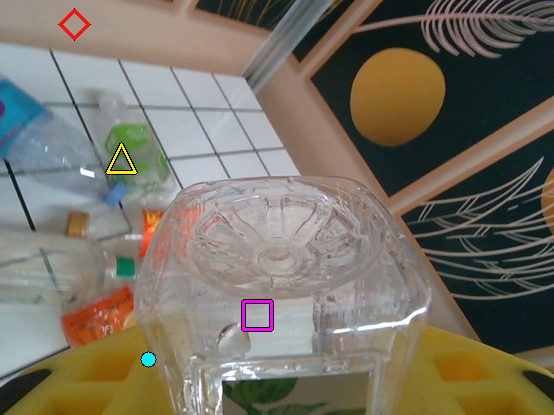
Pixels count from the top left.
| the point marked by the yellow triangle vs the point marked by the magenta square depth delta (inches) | 14.1 |
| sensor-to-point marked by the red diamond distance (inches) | 18.9 |
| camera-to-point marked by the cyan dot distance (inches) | 2.7 |
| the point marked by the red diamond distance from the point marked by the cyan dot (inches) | 22.4 |
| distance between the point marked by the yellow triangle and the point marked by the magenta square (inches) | 16.3 |
